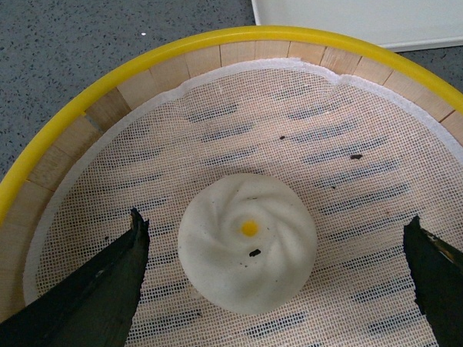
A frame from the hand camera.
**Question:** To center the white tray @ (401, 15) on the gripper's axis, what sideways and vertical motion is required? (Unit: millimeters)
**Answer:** To line the gripper up with the white tray @ (401, 15) in its own frame, it should move 109 millimeters to the right and 55 millimeters up.

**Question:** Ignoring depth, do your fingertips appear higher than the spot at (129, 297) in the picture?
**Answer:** Yes.

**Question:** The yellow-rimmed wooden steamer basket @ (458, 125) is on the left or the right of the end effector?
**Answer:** It's right for the yellow-rimmed wooden steamer basket @ (458, 125).

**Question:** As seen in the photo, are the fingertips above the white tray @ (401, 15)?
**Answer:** No.

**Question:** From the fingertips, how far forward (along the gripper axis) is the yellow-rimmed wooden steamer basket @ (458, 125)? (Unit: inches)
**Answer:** Something like 2.1 inches.

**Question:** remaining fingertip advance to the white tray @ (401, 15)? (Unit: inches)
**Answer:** It's 7.1 inches.

